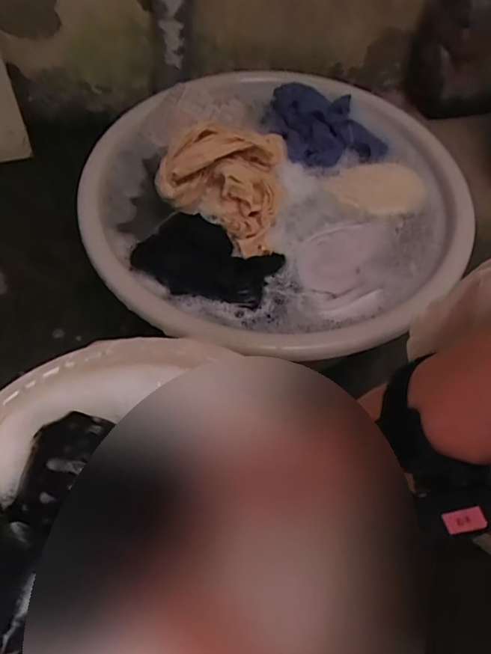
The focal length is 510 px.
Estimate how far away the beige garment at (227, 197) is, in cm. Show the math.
Opposite edges: (235, 128), (235, 254)
True size ≈ 15.9 cm
Size in pixels = 254 - 128 = 126 px
Distance = focal length × true size / size in pixels = 510 × 15.9 / 126 = 64.4 cm
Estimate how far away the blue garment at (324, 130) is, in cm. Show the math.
Opposite edges: (262, 117), (388, 147)
True size ≈ 18.8 cm
Size in pixels = √((388 - 262)² + (147 - 117)²) = 130 px
Distance = focal length × true size / size in pixels = 510 × 18.8 / 130 = 73.8 cm
